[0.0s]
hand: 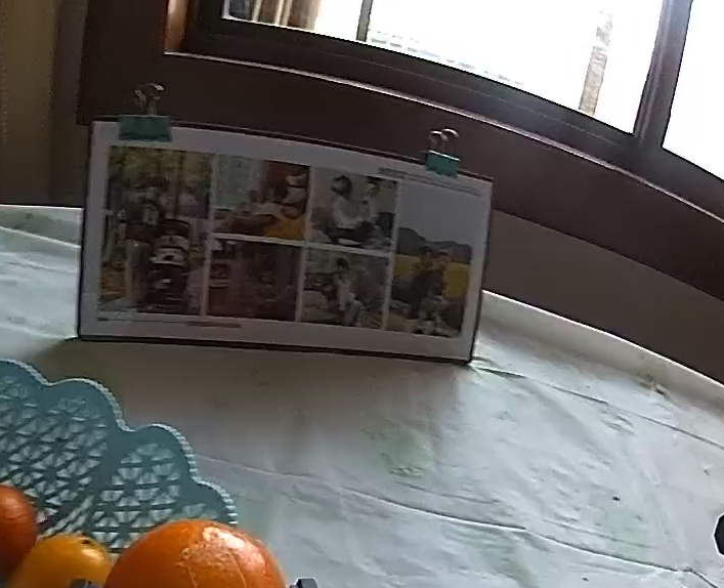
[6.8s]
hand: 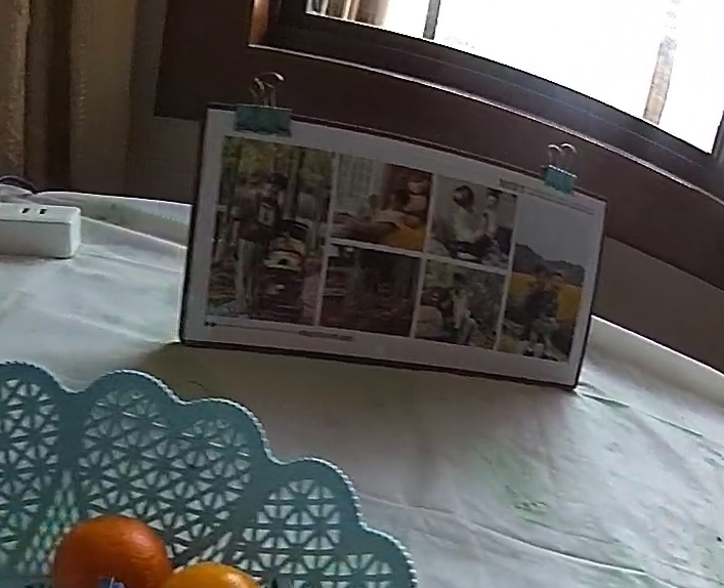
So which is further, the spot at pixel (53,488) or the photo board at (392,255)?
The photo board at (392,255), by depth.
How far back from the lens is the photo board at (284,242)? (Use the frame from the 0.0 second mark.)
Depth: 16.5 inches.
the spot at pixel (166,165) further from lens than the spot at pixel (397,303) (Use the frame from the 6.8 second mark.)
yes
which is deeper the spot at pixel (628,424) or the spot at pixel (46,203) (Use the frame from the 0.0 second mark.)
I'd go with the spot at pixel (46,203).
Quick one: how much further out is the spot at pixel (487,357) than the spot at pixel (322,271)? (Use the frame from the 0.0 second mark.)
3.1 inches farther.
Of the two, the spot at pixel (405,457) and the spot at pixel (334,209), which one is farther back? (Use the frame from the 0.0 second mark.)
The spot at pixel (334,209) is further.
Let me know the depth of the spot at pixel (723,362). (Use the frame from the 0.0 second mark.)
35.7 inches or so.
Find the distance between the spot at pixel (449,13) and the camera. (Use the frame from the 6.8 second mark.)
The depth is 36.9 inches.
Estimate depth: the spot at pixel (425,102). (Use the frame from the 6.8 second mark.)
I'd say 31.1 inches.
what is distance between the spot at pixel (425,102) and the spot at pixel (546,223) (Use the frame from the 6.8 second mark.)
Roughly 16.0 inches.
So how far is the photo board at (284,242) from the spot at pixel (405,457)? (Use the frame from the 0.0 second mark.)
Estimated: 6.4 inches.
